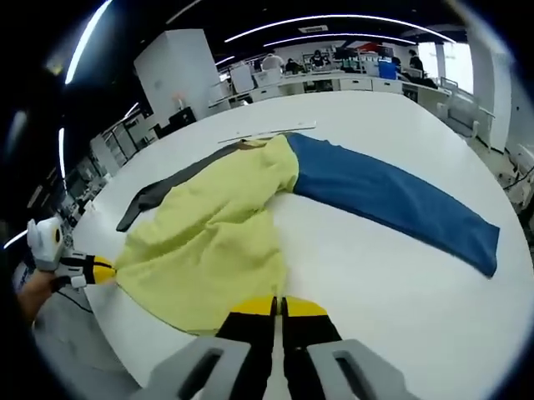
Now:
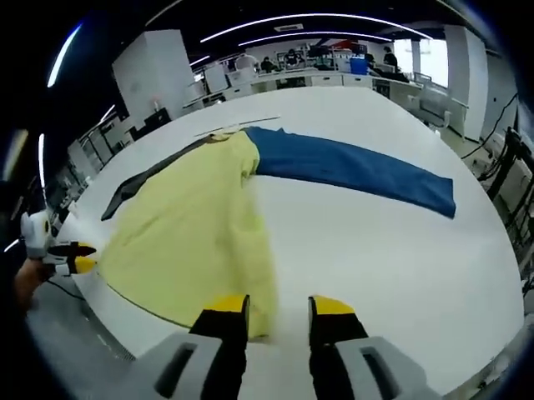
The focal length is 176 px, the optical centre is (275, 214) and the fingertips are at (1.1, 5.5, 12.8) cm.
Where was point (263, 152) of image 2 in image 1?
[303, 164]
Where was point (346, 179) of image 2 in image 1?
[391, 216]
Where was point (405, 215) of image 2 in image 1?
[443, 267]
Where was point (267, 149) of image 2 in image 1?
[308, 161]
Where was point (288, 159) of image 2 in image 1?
[332, 178]
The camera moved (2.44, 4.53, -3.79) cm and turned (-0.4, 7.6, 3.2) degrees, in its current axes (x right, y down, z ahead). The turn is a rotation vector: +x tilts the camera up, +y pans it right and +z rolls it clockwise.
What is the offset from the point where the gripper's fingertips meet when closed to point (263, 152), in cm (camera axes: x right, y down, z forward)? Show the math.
Same point in image 1: (303, 164)
Lens distortion: too large to triangulate
Depth by eye ≈ 28.6 cm
Right of the camera ≈ -2.1 cm
Down from the camera ≈ -10.6 cm
From the fingertips = (right, down, depth) - fingertips = (-2.1, -10.6, 28.6) - (1.1, 5.5, 12.8) = (-3.2, -16.1, 15.8) cm
Between the fingers? no
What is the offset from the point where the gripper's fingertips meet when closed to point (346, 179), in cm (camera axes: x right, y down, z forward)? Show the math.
Same point in image 1: (391, 216)
Lens distortion: too large to triangulate
Depth by eye ≈ 21.4 cm
Right of the camera ≈ 9.3 cm
Down from the camera ≈ -4.6 cm
From the fingertips = (right, down, depth) - fingertips = (9.3, -4.6, 21.4) - (1.1, 5.5, 12.8) = (8.2, -10.1, 8.6) cm
Between the fingers? no
